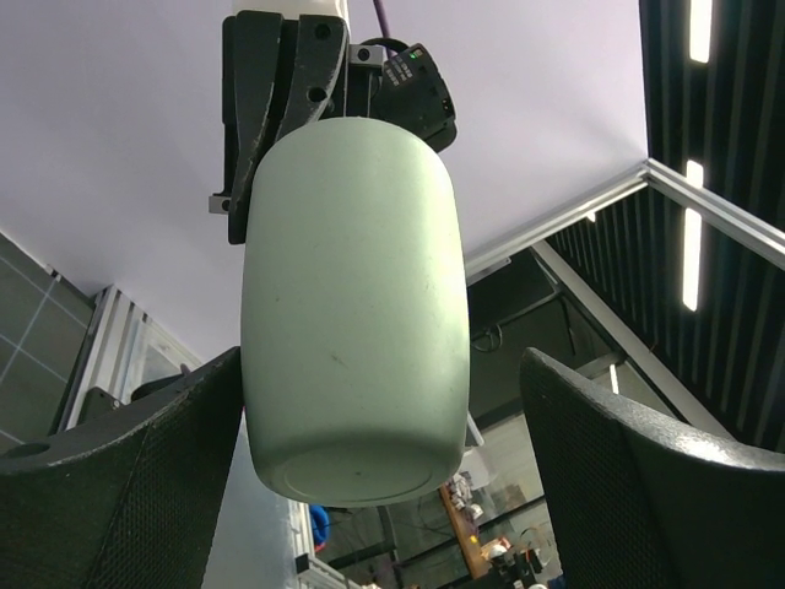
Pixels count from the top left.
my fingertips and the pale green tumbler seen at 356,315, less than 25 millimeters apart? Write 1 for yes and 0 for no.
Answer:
0
